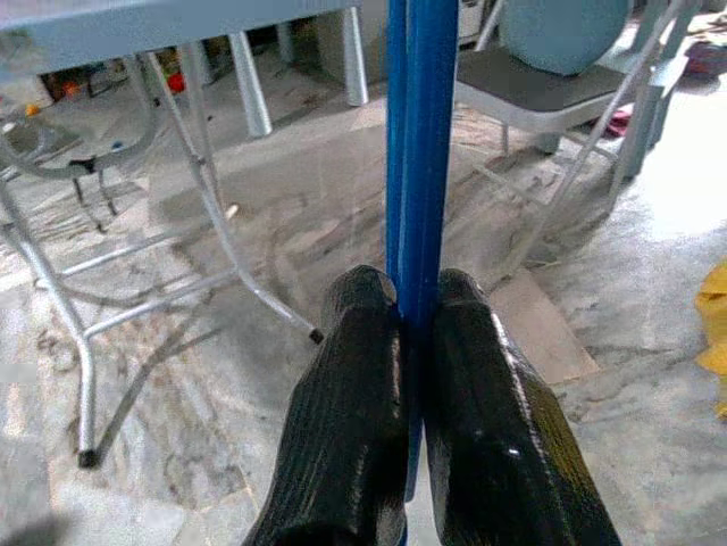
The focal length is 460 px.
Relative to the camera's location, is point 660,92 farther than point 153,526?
Yes

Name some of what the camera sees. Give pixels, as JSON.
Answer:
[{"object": "blue hanger", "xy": [410, 138]}]

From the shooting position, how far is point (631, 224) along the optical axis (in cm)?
123.4

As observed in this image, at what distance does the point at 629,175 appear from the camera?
4.544ft

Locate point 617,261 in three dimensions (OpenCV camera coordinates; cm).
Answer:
(62.9, -2.1, 114.1)

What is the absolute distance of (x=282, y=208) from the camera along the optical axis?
4.364 ft

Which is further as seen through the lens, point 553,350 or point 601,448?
point 553,350

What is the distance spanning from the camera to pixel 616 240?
119.3cm

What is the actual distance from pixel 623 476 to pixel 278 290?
30.72 inches

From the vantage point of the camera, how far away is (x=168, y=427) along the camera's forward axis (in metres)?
0.88

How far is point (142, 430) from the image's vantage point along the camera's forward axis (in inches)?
34.36

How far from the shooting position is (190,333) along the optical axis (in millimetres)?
1024

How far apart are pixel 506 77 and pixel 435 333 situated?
1.07 meters

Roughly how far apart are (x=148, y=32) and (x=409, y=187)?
46.9 cm

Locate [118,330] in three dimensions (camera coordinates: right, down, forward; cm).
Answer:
(-55.3, 13.7, 104.1)

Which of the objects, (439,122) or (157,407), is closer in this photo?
(439,122)

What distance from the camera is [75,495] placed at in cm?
79.8

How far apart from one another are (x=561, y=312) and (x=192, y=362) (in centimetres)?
81.3
